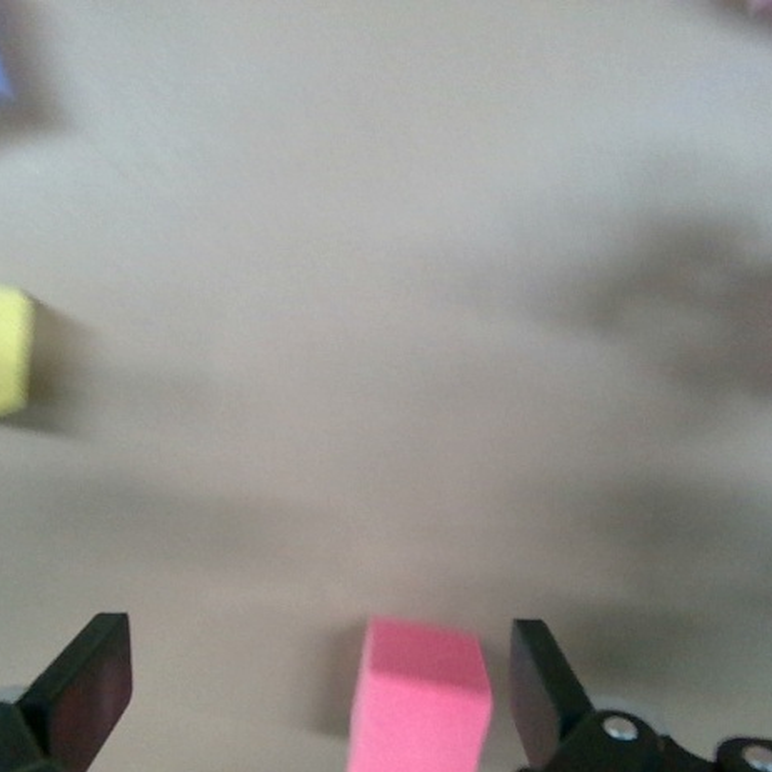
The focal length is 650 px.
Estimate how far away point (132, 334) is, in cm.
32.9
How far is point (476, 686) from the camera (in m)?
0.301
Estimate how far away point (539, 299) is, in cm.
31.8
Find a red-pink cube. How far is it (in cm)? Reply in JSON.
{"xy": [417, 707], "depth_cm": 29.4}
